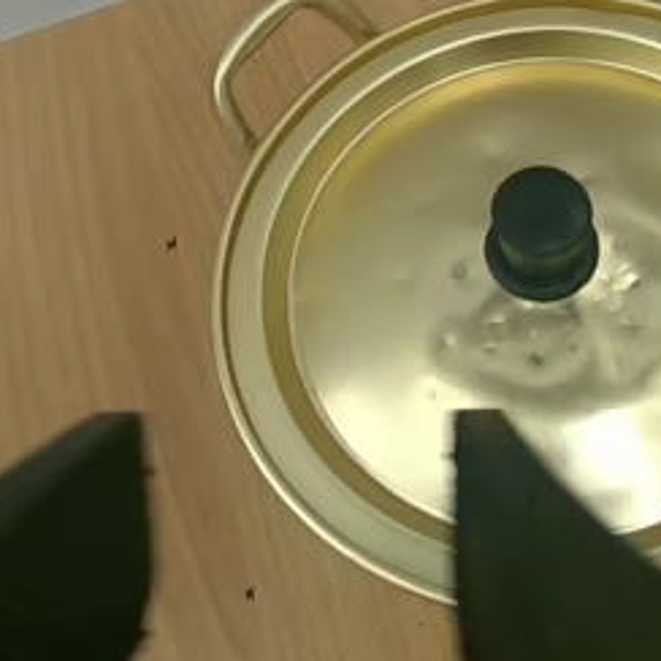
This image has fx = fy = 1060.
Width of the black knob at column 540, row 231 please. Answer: 0.026m.
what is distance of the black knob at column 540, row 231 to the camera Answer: 0.239m.
